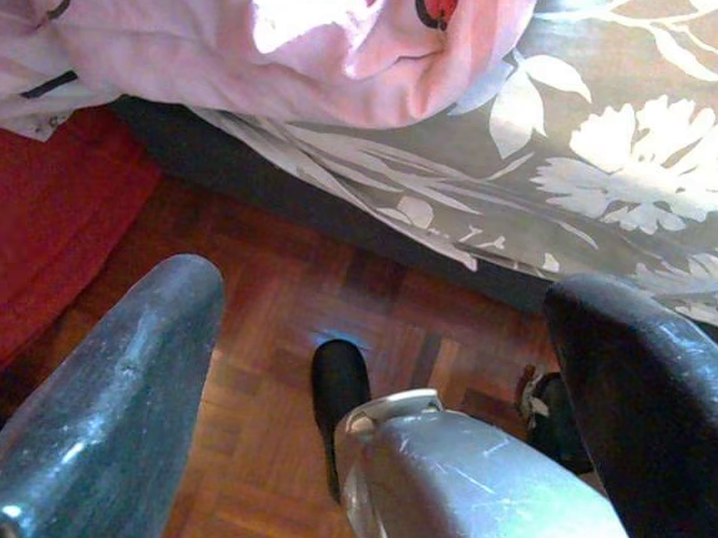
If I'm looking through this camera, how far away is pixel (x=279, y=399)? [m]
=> Pixel (x=279, y=399) sits about 0.625 m away.
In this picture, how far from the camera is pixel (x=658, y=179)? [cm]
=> I'd say 28.0 cm.
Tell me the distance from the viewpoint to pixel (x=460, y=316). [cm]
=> The camera is 66.7 cm from pixel (x=460, y=316).
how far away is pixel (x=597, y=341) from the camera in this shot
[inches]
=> The depth is 3.3 in.
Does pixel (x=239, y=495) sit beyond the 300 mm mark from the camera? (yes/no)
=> Yes.
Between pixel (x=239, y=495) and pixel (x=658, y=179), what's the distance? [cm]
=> approx 55.5 cm
